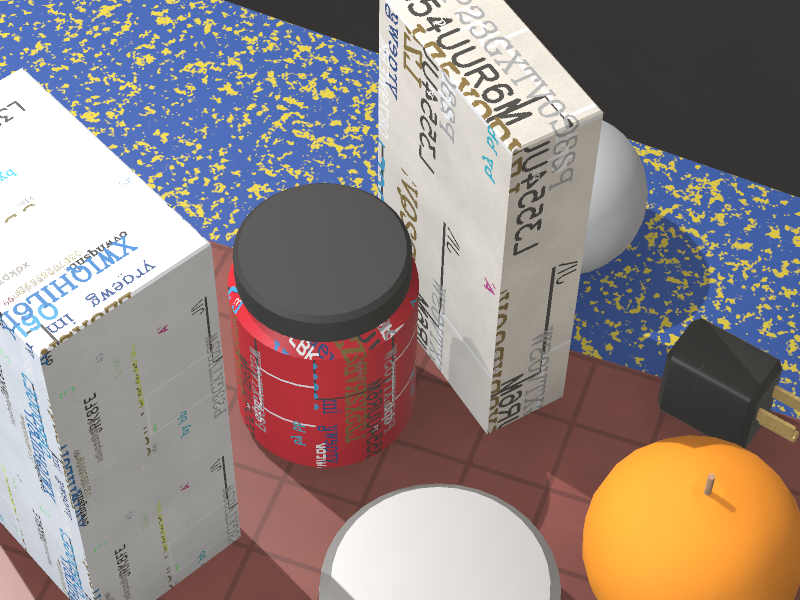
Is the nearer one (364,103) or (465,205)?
(465,205)

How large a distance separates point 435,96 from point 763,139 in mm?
570

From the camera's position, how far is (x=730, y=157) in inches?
47.96

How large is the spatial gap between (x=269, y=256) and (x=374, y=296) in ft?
0.14

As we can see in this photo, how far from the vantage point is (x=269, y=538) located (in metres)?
0.73

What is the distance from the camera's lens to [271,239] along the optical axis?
694 mm

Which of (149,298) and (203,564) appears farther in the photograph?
(203,564)

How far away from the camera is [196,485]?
0.68 meters

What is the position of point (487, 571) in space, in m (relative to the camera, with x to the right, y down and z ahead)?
(0.031, 0.095, 0.685)

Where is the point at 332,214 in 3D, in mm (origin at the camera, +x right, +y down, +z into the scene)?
(-24, -31, 702)

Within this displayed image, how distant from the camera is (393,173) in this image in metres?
0.73

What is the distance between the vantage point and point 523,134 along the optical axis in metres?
0.63

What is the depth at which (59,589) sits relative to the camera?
71.7cm

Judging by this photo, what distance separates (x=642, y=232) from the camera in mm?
825

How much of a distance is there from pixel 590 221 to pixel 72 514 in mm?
243

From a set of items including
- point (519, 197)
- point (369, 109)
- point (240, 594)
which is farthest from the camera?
point (369, 109)

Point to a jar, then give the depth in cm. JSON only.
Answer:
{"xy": [324, 324], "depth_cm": 67.5}

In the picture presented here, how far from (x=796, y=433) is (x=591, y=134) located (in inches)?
6.69
